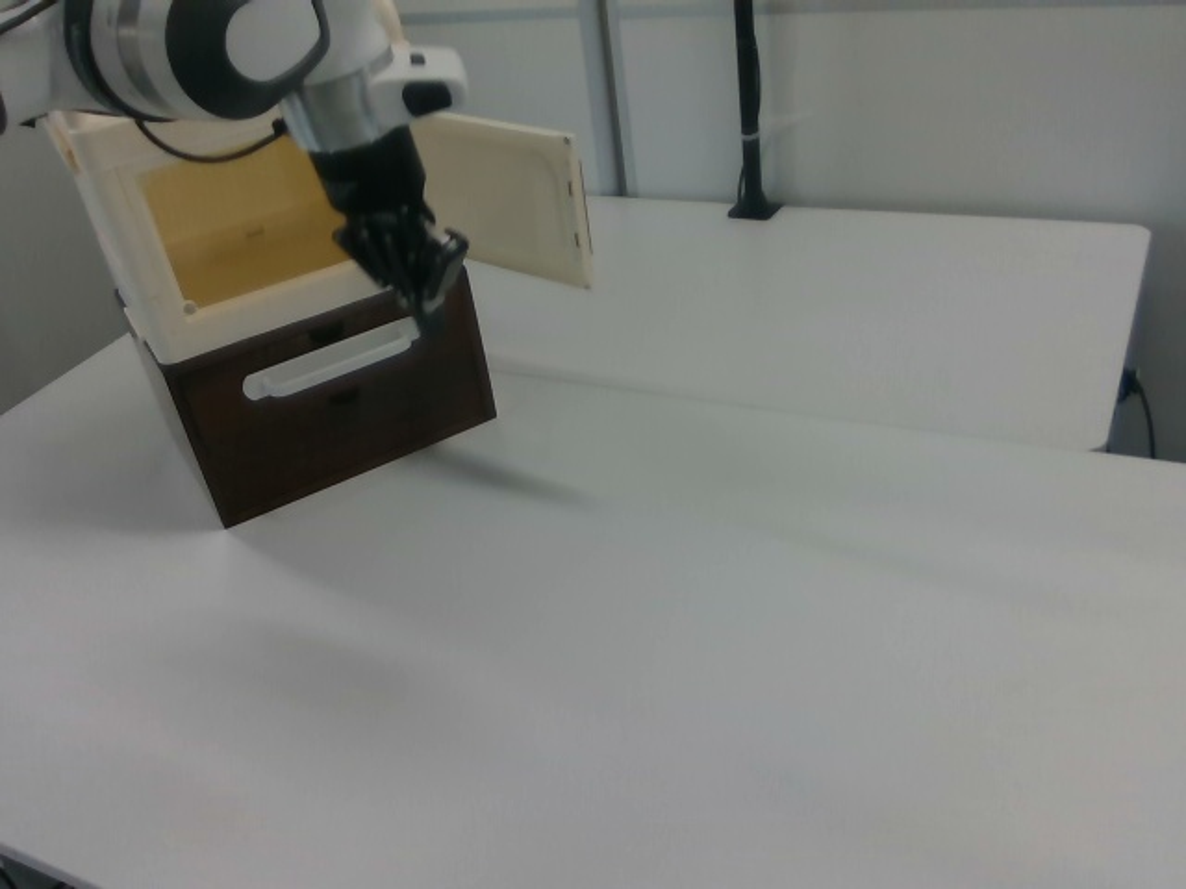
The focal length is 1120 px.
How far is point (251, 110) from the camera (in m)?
0.69
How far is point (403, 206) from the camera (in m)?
0.82
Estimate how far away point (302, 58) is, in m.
0.69
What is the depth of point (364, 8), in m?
0.75
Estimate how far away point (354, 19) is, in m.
0.74
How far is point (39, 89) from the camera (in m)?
0.69
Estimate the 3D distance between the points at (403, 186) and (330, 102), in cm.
8.1
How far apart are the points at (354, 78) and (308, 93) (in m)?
0.03
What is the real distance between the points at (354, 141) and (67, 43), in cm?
18.3
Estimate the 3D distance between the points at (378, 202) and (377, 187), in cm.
1.1
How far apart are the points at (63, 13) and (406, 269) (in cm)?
28.0
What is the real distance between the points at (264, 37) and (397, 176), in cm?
15.5
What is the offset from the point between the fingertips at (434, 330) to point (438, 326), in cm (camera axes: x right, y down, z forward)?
0.6, -0.1, -1.9
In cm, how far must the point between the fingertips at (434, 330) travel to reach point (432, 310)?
3.1
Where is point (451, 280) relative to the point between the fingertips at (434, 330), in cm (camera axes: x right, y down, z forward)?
1.9, -3.4, -4.5
